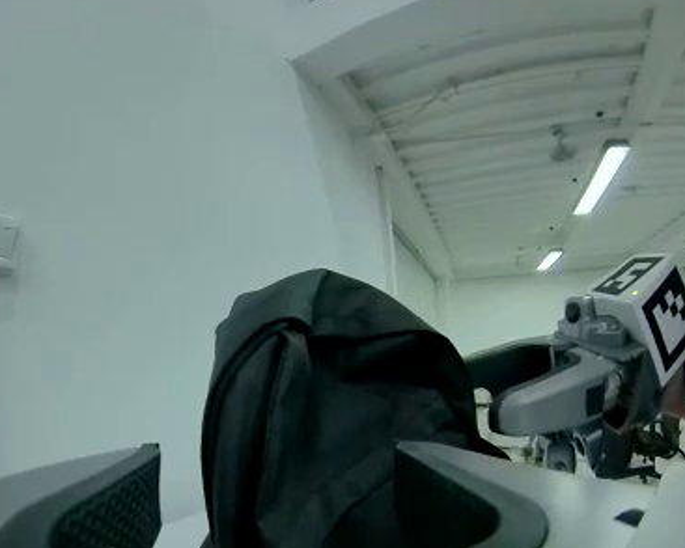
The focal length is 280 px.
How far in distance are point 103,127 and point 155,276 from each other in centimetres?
33.6

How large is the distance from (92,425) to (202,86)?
893 millimetres

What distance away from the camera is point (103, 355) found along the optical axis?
14.49 inches

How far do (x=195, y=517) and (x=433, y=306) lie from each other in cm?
504.3

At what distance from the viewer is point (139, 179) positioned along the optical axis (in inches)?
19.28

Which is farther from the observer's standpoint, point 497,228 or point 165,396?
point 497,228

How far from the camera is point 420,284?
161.76 inches

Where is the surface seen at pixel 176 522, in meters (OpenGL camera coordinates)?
(-0.295, -0.469, -0.342)

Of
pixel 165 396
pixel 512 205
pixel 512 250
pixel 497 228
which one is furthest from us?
pixel 512 250

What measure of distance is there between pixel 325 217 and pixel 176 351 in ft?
3.00

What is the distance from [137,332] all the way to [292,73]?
132.0 centimetres

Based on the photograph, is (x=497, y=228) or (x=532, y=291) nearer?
(x=497, y=228)

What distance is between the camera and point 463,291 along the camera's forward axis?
5.48m

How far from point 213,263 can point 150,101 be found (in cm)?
43.1

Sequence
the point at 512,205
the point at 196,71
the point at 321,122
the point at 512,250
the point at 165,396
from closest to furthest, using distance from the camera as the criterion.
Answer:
the point at 165,396 → the point at 196,71 → the point at 321,122 → the point at 512,205 → the point at 512,250

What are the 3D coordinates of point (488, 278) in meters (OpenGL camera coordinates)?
(2.799, -0.036, -5.345)

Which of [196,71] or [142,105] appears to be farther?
[196,71]

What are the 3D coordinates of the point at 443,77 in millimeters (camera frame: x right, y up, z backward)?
(658, 1223, -1625)

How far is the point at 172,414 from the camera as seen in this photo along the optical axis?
463 millimetres

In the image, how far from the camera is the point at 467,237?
4289mm

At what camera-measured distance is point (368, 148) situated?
200.8 cm

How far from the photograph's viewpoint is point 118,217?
43.9 cm

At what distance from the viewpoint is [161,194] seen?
53.7 cm
